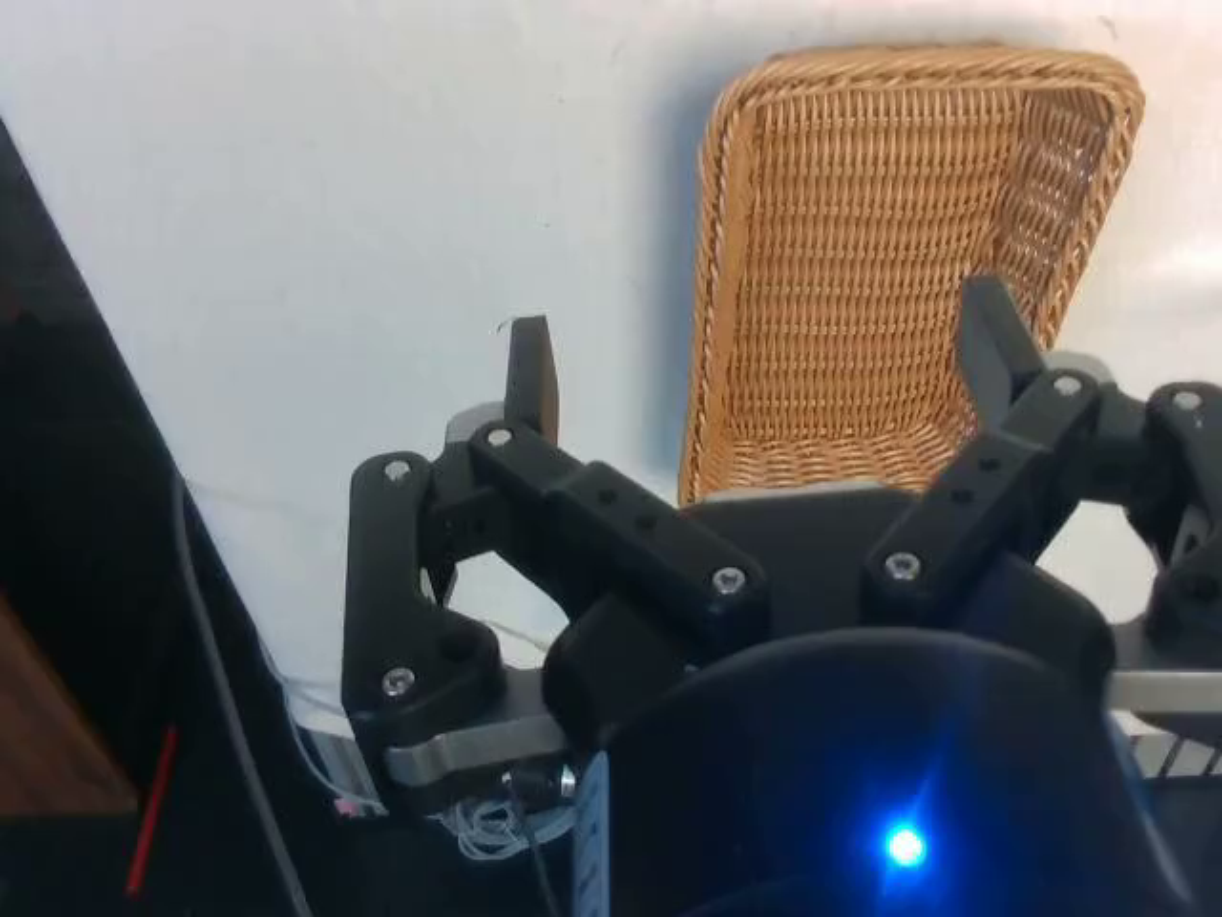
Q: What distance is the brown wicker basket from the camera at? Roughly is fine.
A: 59 centimeters.
